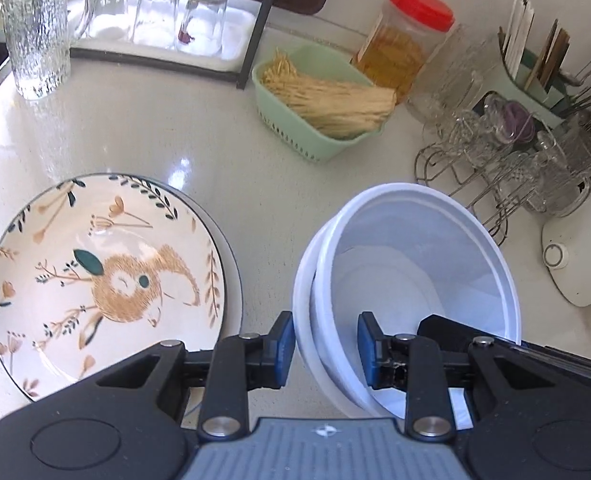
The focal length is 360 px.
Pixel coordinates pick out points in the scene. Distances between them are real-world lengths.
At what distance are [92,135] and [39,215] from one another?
0.414 feet

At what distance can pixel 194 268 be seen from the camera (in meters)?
0.260

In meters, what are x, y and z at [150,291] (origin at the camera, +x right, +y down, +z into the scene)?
(-0.108, 0.038, 0.247)

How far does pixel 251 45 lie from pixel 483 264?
1.076ft

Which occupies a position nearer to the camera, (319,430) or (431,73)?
(319,430)

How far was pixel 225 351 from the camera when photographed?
0.307 feet

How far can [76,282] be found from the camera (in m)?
0.230

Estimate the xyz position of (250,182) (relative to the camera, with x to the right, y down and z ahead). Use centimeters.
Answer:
(-4.5, -5.7, 35.3)

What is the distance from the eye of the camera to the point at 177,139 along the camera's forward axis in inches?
13.70

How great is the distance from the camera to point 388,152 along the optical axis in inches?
17.45

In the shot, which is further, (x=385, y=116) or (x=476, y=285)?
(x=385, y=116)

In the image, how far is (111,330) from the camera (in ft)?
0.740

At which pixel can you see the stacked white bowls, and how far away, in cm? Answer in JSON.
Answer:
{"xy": [417, 267], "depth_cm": 19.2}

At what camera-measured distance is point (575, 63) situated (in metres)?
0.419

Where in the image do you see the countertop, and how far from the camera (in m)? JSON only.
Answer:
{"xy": [147, 138], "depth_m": 0.336}

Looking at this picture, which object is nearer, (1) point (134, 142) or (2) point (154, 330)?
(2) point (154, 330)

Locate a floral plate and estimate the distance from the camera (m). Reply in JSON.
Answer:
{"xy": [104, 272], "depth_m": 0.242}

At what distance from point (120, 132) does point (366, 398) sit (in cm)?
34.0

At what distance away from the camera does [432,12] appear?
0.356 m

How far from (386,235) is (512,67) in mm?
399
